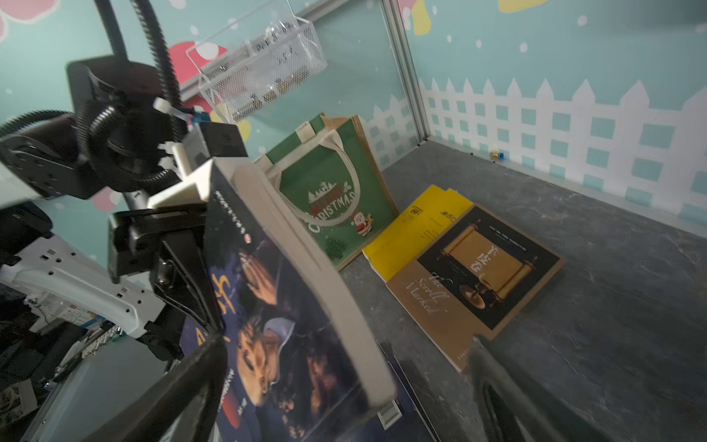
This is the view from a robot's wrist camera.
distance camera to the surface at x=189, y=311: 20.0 centimeters
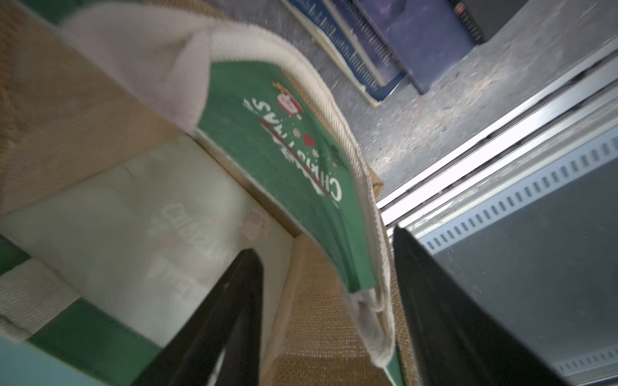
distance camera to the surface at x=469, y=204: 31.2 centimeters
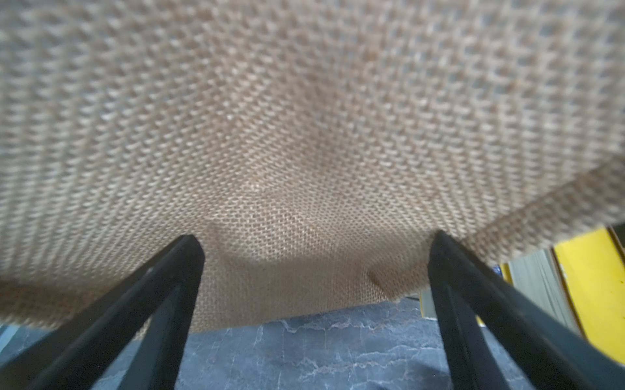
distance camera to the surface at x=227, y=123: 6.1 centimeters
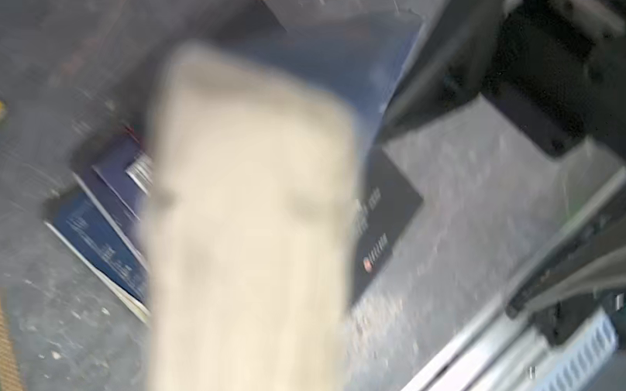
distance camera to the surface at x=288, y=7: 43.9 centimeters
